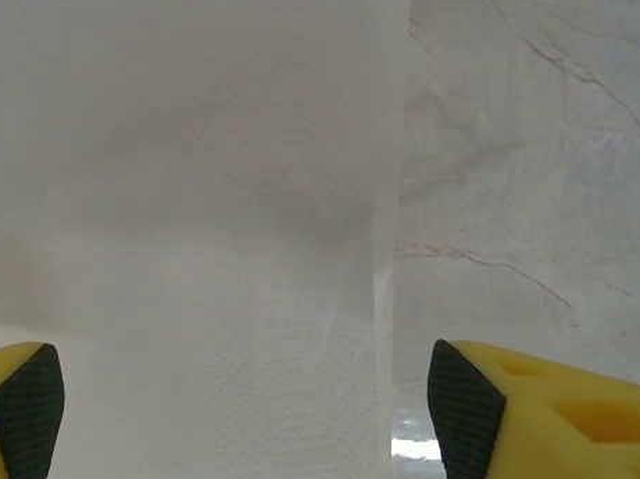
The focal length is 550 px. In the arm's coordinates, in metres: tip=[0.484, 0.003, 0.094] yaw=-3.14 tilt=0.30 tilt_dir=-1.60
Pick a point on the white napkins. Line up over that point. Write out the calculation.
White napkins: at (152, 107)
Going straight down, the gripper lands at: (240, 246)
Error right in the picture ≈ -0.025 m
Error up in the picture ≈ 0.041 m
Picture right, in the arm's axes = (cos(yaw), sin(yaw)) = (cos(-3.14), sin(-3.14)) = (-1.000, -0.002)
Picture up, in the arm's axes = (-sin(yaw), cos(yaw)) = (0.002, -1.000)
Move = error right × picture right + error up × picture up = -0.025 × (-1.000, -0.002) + 0.041 × (0.002, -1.000) = (0.025, -0.041) m
New position = tip + move = (0.484, 0.003) + (0.025, -0.041) = (0.509, -0.038) m
Length of the move = √(0.025² + (-0.041)²) = 0.048 m
Lined up before the move (within 0.02 m)? 0.048 ≥ 0.02, so no
